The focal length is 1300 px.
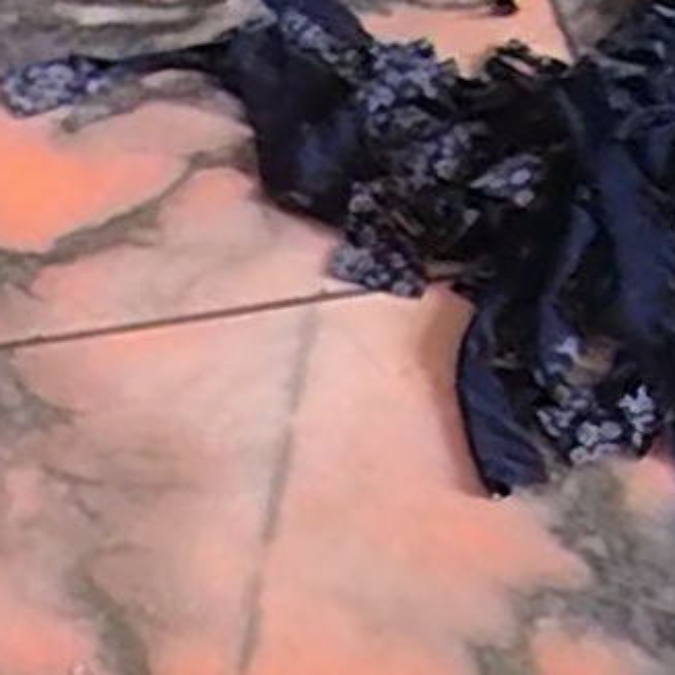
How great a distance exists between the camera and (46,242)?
60.4 cm

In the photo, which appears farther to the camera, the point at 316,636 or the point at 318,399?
the point at 318,399

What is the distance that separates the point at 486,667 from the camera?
430 mm

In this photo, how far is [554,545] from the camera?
1.516 ft

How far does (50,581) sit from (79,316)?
13.3 cm

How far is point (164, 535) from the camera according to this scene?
1.591 ft

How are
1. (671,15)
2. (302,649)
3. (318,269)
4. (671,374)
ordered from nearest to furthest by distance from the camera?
(302,649) → (671,374) → (318,269) → (671,15)

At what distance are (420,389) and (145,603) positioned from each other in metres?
0.137

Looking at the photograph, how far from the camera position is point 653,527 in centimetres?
45.9

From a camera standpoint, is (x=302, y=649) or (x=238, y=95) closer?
(x=302, y=649)

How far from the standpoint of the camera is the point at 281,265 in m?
0.577

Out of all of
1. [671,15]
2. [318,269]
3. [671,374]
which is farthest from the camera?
[671,15]

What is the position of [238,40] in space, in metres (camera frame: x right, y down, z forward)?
(-0.051, -0.153, 0.681)

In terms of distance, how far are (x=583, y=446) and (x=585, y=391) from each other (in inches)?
0.97

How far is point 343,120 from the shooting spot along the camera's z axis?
0.611m

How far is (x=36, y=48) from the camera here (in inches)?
27.86

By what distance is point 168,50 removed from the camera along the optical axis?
0.685 metres

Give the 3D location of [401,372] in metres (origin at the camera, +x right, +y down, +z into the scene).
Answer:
(0.026, 0.014, 0.526)

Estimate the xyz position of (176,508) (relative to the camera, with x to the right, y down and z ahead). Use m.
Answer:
(-0.060, 0.065, 0.494)

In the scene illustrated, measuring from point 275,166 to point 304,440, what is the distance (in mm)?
158

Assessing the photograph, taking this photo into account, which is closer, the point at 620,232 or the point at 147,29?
the point at 620,232

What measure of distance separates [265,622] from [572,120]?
0.251 meters

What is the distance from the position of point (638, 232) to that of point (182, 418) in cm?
19.8
